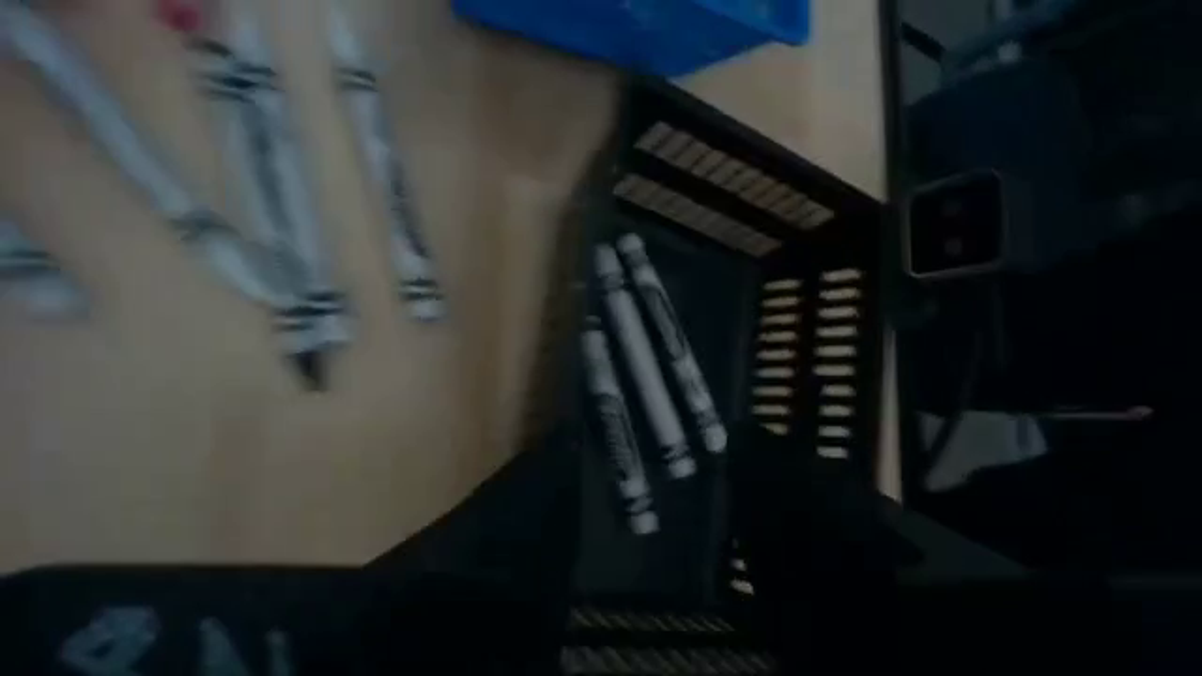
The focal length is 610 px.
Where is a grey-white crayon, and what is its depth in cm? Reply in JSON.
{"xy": [648, 284], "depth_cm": 21.2}
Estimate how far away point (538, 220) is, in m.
0.200
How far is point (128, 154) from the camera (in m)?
0.144
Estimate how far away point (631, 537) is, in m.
0.201
